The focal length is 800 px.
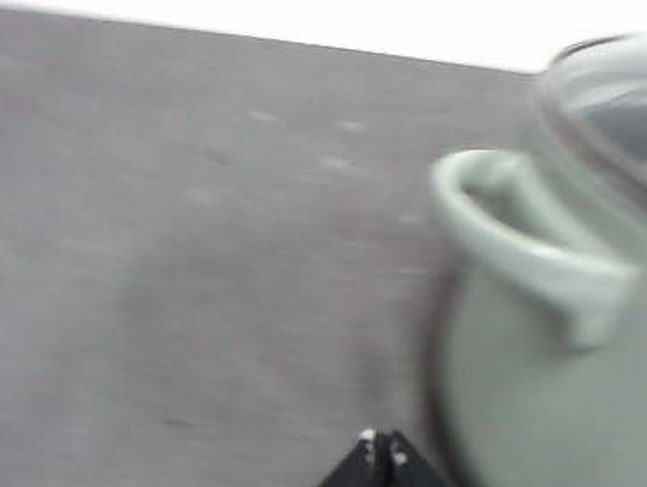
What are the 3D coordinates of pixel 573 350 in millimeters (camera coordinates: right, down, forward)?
(70, 30, 220)

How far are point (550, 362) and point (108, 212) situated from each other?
284 mm

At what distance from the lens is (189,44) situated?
715 mm

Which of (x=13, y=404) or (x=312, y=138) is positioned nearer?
(x=13, y=404)

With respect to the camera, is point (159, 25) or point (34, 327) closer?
point (34, 327)

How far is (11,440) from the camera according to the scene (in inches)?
11.41

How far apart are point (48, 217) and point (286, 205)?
0.428 feet

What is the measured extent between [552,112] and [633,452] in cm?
10.4

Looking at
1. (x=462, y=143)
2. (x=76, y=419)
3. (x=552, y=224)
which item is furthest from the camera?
(x=462, y=143)

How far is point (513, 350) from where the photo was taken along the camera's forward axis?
246mm

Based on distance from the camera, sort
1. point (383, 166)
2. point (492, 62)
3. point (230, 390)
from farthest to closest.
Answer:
point (492, 62), point (383, 166), point (230, 390)

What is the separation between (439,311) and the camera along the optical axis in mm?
400

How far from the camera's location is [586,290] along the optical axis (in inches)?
8.01

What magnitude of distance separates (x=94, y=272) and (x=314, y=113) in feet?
0.894

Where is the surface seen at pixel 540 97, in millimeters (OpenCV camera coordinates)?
(70, -47, 259)

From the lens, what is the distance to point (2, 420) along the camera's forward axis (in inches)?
11.72

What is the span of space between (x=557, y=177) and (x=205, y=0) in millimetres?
587

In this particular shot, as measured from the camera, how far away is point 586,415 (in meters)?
0.220

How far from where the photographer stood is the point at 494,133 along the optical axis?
63.6cm

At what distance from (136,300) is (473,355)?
0.169 m

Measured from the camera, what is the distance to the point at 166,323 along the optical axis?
0.362 metres

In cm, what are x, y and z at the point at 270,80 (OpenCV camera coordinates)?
(-4.2, -13.2, 66.7)

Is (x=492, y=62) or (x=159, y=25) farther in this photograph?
(x=492, y=62)
